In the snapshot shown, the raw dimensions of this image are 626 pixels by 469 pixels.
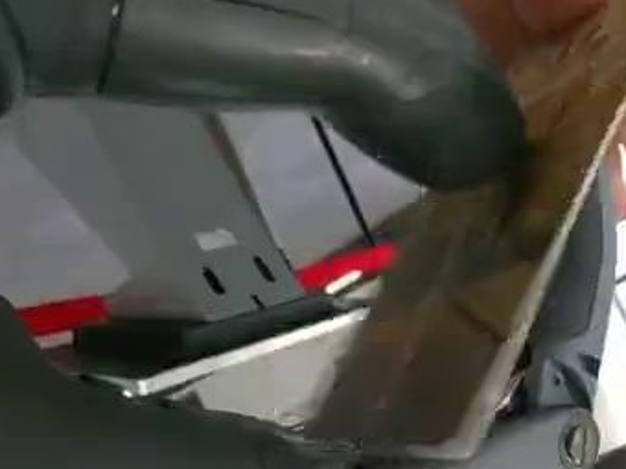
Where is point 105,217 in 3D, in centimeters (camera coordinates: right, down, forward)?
(-28.4, -2.2, 123.1)

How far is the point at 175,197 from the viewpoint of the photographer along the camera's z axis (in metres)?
1.222

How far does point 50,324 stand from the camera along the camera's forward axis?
128.8cm

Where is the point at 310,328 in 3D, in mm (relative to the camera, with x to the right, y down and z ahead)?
(0, 136, 1181)

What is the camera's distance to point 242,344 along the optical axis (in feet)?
3.615

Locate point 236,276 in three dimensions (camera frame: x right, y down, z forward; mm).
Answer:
(-102, 61, 1189)

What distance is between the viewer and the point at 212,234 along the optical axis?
1.220 m

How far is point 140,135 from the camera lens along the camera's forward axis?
125.7 cm

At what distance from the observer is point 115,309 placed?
1.254m

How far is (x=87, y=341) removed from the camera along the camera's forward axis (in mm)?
1215

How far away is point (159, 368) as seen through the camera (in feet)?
3.398

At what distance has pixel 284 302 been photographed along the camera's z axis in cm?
120.3
